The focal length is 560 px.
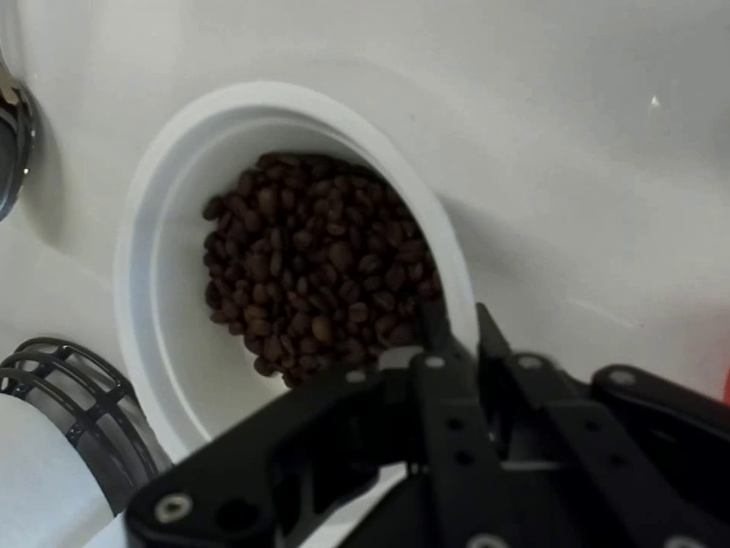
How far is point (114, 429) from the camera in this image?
32.1 cm

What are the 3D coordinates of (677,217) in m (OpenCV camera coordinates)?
(0.095, -0.017, 0.173)

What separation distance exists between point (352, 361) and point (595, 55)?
124mm

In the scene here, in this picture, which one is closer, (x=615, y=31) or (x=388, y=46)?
(x=615, y=31)

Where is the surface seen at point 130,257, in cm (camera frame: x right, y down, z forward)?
(-8.7, -0.6, 20.3)

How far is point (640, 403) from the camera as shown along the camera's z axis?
0.371ft

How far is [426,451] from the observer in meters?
0.091

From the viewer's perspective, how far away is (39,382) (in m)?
0.319

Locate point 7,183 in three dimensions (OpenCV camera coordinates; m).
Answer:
(-0.182, -0.046, 0.279)

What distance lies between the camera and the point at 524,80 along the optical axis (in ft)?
0.586

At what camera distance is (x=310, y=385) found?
11.6 centimetres

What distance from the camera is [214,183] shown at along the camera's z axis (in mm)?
205

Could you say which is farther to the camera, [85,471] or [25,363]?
[25,363]

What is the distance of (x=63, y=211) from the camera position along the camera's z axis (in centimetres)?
30.4

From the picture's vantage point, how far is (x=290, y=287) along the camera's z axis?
0.204 meters

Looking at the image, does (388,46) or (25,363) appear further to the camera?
(25,363)

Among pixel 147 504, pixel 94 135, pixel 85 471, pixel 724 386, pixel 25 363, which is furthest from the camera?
pixel 25 363

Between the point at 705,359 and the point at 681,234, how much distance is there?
1.68 inches

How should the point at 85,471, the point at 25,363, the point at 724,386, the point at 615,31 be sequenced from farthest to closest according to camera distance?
the point at 25,363
the point at 85,471
the point at 724,386
the point at 615,31

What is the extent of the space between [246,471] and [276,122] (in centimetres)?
11.8

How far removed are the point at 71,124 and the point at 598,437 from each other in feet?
0.919

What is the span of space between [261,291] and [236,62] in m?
0.093

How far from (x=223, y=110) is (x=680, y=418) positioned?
0.145 meters
